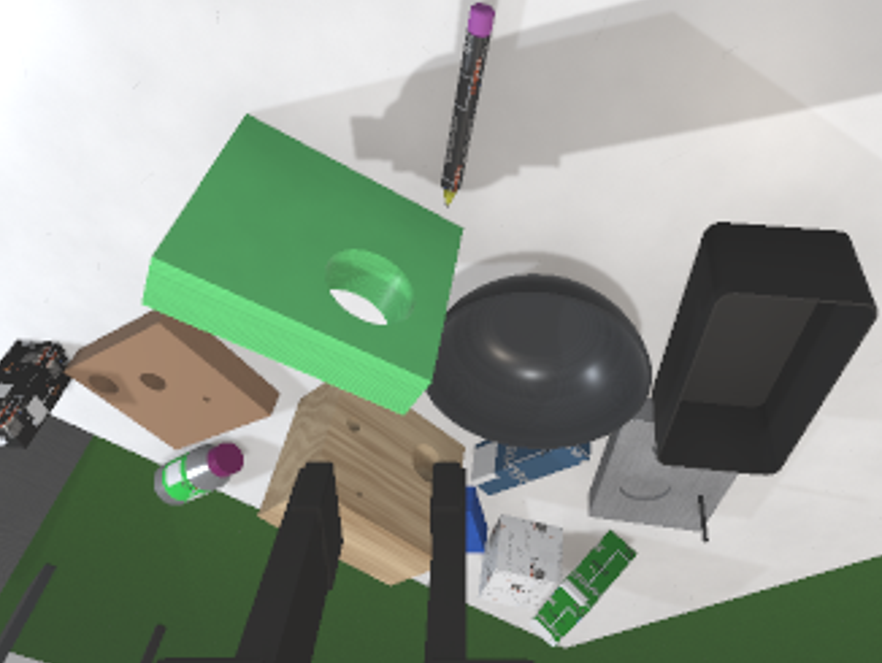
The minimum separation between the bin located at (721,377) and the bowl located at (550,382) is 1.6 centimetres.
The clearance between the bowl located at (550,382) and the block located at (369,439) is 7.1 centimetres.
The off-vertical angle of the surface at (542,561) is 0 deg.
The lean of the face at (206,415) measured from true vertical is 90 deg.
